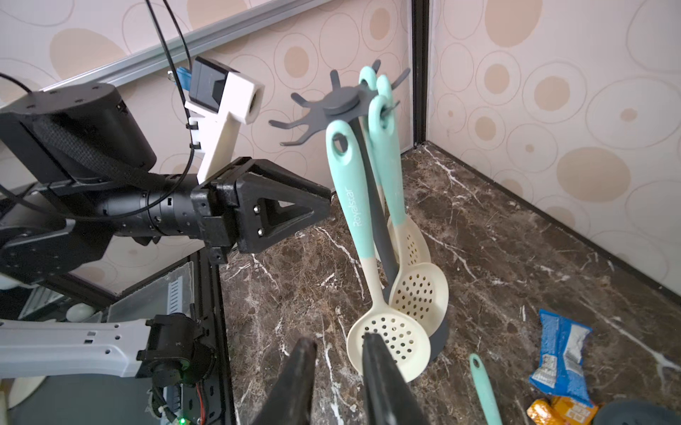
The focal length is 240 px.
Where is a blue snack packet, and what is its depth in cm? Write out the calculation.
Pixel: (557, 378)
Endpoints: (560, 395), (572, 320)
Size in the image = sqrt((572 - 560)**2 + (395 - 320)**2) = 76 px
Real size ~ 10.7 cm
Depth = focal length * real size / size in the image = 240 * 10.7 / 76 = 33.8 cm
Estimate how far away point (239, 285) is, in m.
0.583
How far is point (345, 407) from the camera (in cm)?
38.4
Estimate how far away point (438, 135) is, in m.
0.749
